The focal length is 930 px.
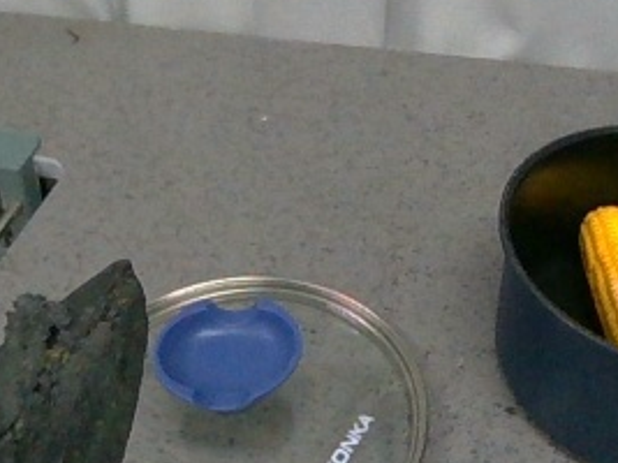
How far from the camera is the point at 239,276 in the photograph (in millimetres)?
518

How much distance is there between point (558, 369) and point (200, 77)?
0.380 m

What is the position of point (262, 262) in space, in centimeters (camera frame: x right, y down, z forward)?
(-2.4, 1.6, 52.6)

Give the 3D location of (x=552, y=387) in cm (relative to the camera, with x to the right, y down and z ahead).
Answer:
(10.6, 6.8, 40.0)

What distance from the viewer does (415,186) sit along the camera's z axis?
0.575 m

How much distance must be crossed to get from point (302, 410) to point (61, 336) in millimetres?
364

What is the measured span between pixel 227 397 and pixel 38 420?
1.035 ft

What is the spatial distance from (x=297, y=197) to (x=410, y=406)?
17.1 centimetres

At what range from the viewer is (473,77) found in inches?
26.41

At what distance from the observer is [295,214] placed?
0.556 metres

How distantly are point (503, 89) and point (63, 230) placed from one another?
12.41 inches

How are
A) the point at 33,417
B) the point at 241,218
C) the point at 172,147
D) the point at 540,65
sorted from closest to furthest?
the point at 33,417, the point at 241,218, the point at 172,147, the point at 540,65

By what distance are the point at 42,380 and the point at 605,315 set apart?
38.8cm

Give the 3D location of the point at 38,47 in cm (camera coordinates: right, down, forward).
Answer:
(-20.2, -14.0, 71.7)

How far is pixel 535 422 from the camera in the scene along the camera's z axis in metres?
0.425

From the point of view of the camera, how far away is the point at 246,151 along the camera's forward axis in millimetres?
608

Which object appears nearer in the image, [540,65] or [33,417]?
[33,417]

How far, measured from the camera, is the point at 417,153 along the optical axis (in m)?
0.600

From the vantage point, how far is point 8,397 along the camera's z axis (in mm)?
81

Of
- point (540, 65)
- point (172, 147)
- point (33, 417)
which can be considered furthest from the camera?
point (540, 65)

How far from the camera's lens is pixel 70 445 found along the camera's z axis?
0.088 m

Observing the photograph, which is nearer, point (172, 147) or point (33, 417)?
point (33, 417)
